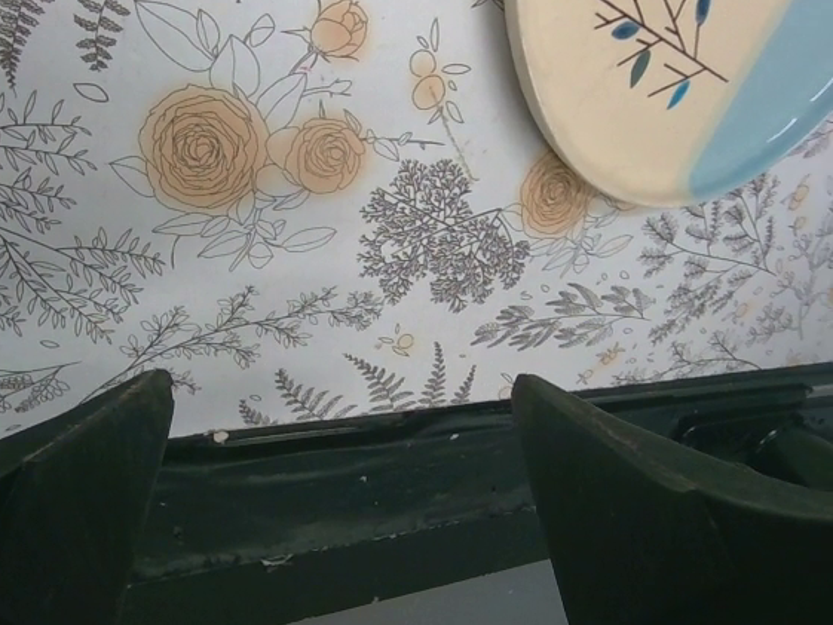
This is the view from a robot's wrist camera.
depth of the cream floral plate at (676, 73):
0.23m
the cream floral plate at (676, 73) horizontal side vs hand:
right
